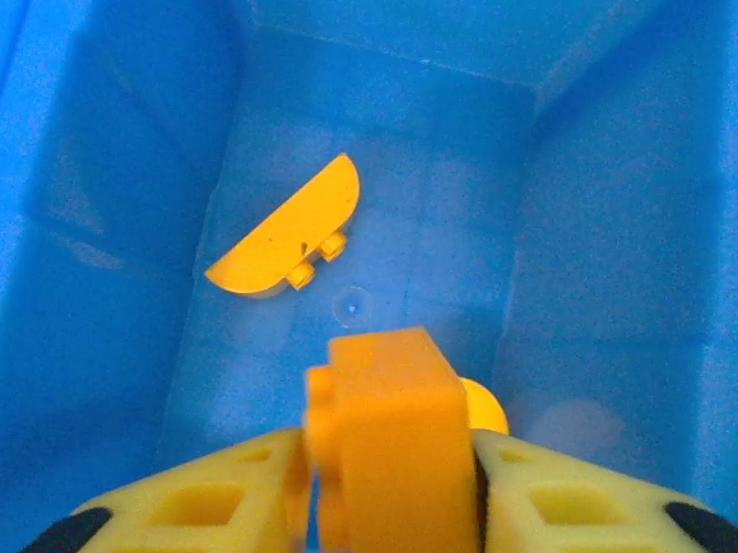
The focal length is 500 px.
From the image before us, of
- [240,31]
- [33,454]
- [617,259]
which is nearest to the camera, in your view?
[33,454]

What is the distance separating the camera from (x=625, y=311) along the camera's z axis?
13.2 cm

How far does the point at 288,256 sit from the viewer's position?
0.583ft

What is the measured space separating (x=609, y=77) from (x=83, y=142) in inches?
6.15

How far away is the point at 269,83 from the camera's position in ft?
0.68

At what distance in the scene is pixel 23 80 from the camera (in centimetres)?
9.1

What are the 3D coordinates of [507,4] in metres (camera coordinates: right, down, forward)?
(0.047, -0.092, 0.166)

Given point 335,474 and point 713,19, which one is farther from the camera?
point 713,19

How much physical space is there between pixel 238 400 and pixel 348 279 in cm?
6.3

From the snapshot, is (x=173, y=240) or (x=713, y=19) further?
(x=173, y=240)

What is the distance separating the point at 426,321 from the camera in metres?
0.20

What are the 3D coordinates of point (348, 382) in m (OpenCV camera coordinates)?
(-0.003, 0.016, 0.078)

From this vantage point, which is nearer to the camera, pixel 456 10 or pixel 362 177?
pixel 456 10

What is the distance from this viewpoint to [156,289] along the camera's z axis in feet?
0.52

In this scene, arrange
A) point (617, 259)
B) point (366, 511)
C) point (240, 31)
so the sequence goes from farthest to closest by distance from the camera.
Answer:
point (240, 31), point (617, 259), point (366, 511)

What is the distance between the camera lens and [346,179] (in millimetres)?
183

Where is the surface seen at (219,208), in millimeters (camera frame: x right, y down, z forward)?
(-59, -27, 199)

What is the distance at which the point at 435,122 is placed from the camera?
0.698ft

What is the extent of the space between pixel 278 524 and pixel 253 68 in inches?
7.28

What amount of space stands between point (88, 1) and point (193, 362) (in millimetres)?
132

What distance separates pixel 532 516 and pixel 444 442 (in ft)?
0.05

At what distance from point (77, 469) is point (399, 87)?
178 mm

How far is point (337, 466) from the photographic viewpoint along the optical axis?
0.08 m
